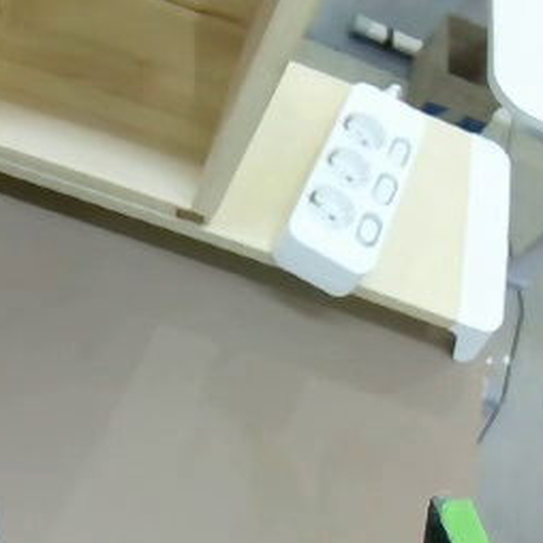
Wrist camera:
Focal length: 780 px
For the white power strip near (x=330, y=246), the width is seven centimetres.
